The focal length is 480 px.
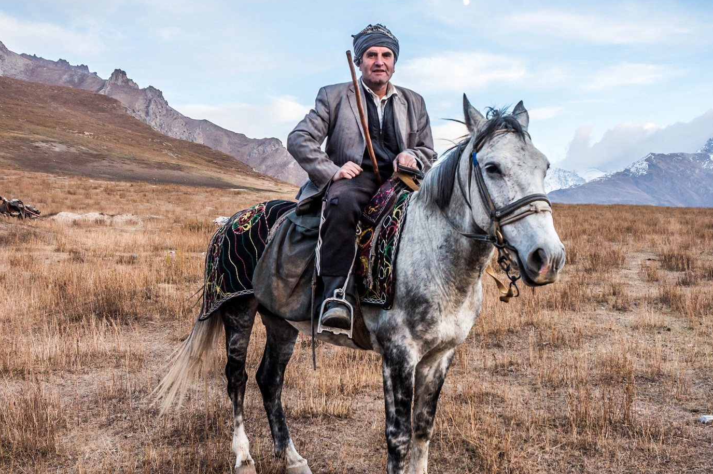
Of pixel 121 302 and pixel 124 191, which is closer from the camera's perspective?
pixel 121 302

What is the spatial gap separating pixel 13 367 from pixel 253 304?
3679 millimetres

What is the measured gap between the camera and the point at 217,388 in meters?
5.64

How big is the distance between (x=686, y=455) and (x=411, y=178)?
318 cm

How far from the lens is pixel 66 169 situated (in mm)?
56893

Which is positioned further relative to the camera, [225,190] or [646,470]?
[225,190]

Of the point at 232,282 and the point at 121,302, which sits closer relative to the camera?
the point at 232,282

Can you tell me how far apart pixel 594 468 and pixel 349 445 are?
2045 mm

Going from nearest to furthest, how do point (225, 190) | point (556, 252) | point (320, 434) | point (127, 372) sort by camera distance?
point (556, 252)
point (320, 434)
point (127, 372)
point (225, 190)

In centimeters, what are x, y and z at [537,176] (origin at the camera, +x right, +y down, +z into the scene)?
(94, -31, 249)

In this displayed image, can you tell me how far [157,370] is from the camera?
603 centimetres

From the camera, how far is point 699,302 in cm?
778

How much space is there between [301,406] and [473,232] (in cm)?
309

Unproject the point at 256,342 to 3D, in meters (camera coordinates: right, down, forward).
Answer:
(-1.41, 1.50, 6.86)

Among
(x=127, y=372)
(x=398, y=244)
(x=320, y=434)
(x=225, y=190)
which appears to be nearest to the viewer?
(x=398, y=244)

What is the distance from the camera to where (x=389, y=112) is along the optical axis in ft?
12.1

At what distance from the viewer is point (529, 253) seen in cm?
226

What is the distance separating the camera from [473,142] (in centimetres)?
277

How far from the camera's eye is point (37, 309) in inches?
311

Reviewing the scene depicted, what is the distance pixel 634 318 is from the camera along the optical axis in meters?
7.63

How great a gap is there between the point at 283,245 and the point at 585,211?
28037mm

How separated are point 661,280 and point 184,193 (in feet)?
112

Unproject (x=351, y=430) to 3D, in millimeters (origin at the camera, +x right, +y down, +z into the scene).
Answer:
(-39, 1866, 4587)
